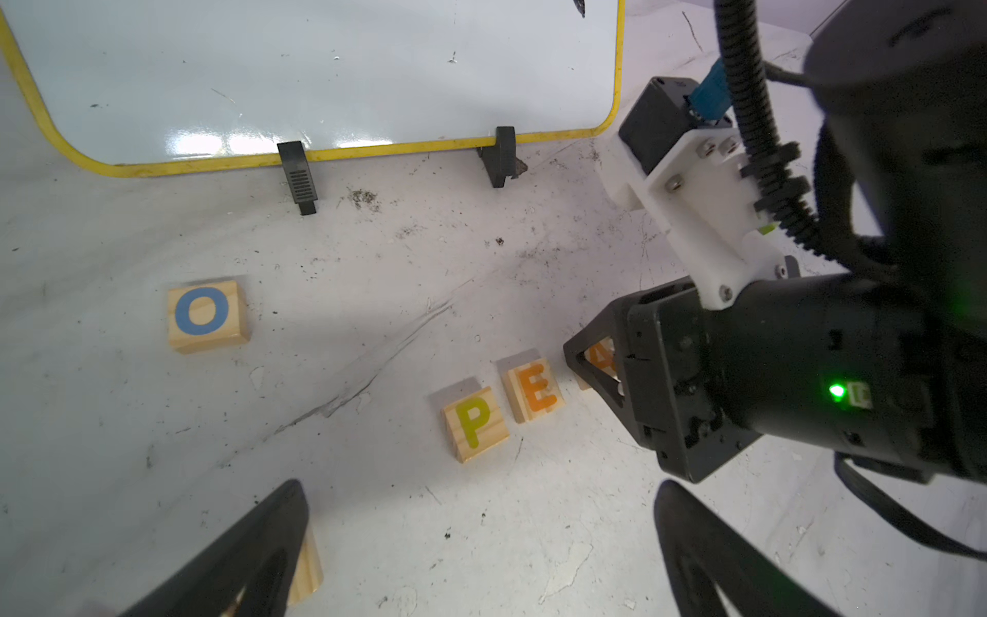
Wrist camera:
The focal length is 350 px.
Question: how much to nudge the hand left or right for the block at <207, 309>
In millimetres, please. Leave out the unit. Use signs: + is right.
Answer: -142

Question: Where does the whiteboard at <176, 86> sit, left or right, with respect to the gripper?
Answer: left

Question: how far is the whiteboard at <176, 86> in front of gripper along the direction its pointing
In millimetres, please. Leave out the unit.
Answer: 146

Question: Along the approach direction, how far must the gripper still advance to reach the block at <207, 309>? In millimetres, please. Leave out the unit.
Answer: 94

